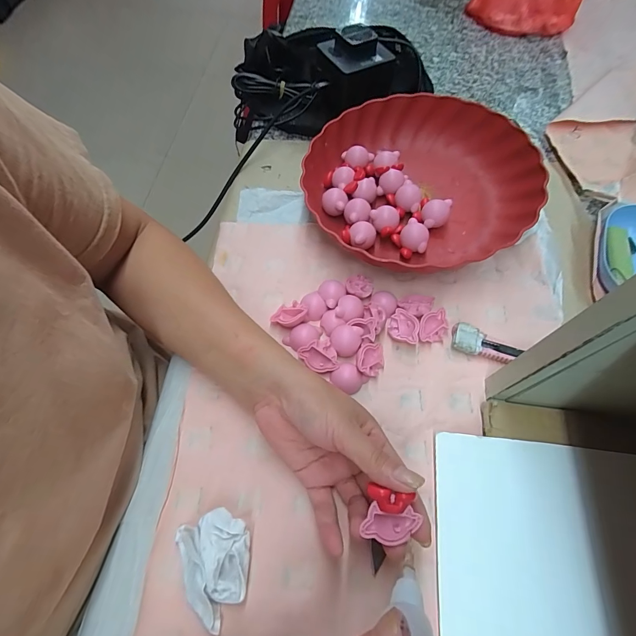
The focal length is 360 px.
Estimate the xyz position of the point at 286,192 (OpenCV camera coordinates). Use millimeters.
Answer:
(-37, -149, 424)

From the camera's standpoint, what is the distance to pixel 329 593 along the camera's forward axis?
0.818 ft

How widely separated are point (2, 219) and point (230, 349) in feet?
0.508

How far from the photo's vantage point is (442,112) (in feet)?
1.450

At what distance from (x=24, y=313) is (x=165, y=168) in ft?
1.946

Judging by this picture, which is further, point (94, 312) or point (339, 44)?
point (339, 44)

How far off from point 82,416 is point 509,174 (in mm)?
469

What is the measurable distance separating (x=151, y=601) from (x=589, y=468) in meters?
0.343

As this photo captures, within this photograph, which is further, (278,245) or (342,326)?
(278,245)

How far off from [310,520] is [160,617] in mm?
117

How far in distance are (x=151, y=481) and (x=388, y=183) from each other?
0.380 metres

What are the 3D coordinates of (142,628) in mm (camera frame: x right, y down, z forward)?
(-119, 210, 241)

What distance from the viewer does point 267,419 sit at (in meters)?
0.265

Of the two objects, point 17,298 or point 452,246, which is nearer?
point 17,298

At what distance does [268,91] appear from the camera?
0.498m

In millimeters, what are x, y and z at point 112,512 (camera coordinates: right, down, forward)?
(-153, 145, 265)

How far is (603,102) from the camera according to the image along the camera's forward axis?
0.561 m

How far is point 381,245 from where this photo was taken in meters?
0.393

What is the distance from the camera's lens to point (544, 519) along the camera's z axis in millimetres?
296

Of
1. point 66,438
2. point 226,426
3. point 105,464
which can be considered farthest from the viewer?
point 226,426

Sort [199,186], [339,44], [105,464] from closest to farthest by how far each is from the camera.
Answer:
1. [105,464]
2. [339,44]
3. [199,186]

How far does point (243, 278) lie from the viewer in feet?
1.220

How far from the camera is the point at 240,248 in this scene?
15.35 inches
